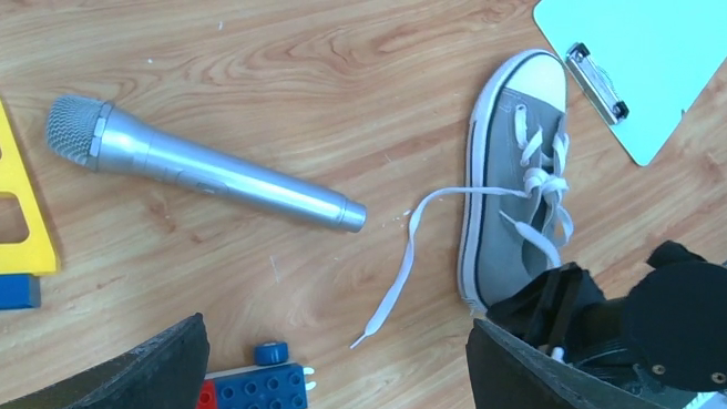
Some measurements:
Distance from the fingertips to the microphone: 0.235 metres.
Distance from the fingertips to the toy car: 0.209 metres.
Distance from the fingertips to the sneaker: 0.345 metres.
